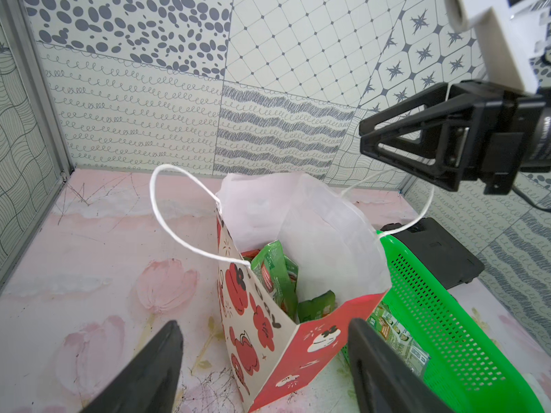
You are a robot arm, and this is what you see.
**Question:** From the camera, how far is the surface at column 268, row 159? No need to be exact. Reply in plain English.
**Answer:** It's about 765 mm away.

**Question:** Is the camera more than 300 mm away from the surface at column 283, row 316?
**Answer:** No.

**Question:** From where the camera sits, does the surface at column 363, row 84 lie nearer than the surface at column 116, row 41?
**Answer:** No.

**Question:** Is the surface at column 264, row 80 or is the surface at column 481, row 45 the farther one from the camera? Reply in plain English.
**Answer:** That would be the surface at column 264, row 80.

